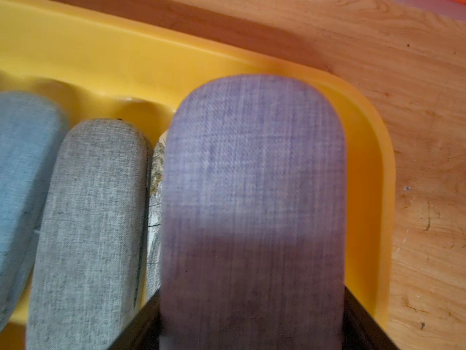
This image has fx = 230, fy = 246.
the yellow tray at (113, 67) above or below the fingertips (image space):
above
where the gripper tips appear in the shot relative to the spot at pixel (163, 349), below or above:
above
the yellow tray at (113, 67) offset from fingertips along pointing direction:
11.4 centimeters
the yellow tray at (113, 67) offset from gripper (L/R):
10.3 centimeters left
